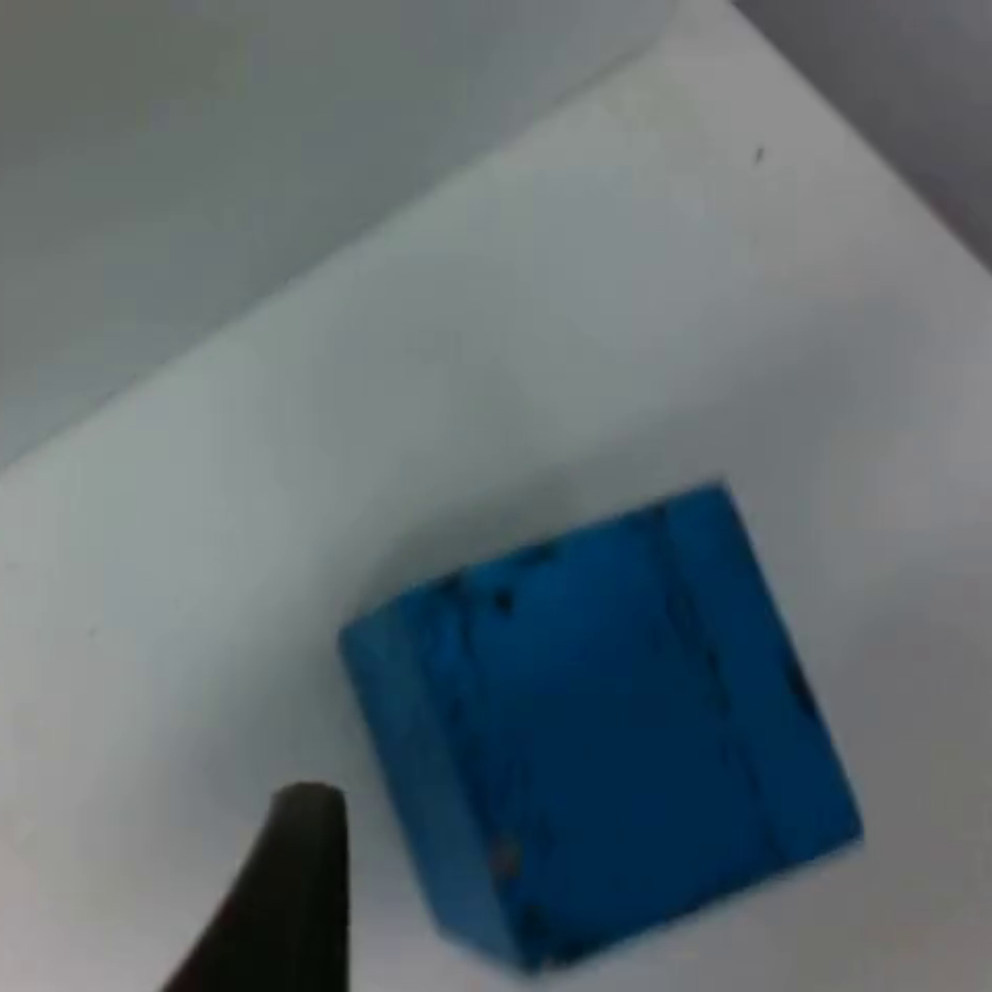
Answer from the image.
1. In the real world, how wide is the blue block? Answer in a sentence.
I'd estimate 6.2 centimeters.
